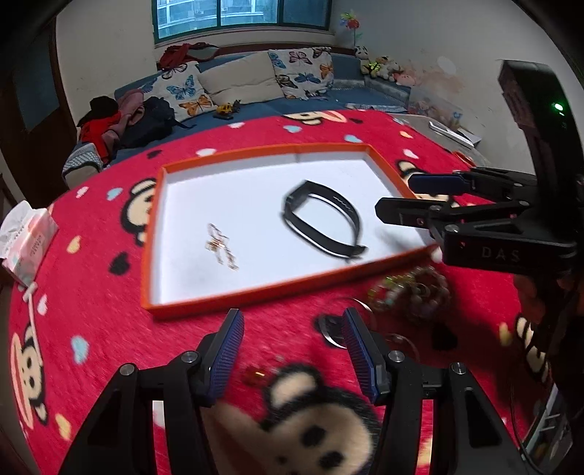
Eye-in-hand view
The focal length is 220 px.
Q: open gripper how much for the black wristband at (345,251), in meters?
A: 0.096 meters
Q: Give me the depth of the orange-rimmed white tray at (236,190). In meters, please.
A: 0.260 meters
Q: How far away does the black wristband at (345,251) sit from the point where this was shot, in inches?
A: 8.2 inches
